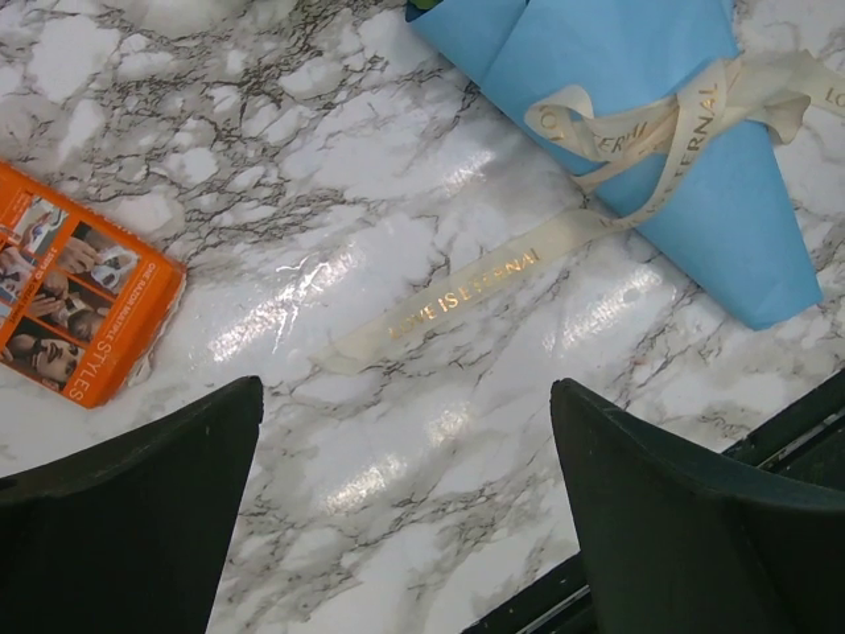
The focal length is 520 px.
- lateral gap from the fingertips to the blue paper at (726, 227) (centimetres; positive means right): 18.9
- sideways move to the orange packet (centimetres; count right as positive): -19.0
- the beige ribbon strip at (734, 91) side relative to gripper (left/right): right
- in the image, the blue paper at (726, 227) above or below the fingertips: above
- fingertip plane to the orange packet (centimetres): 12.3
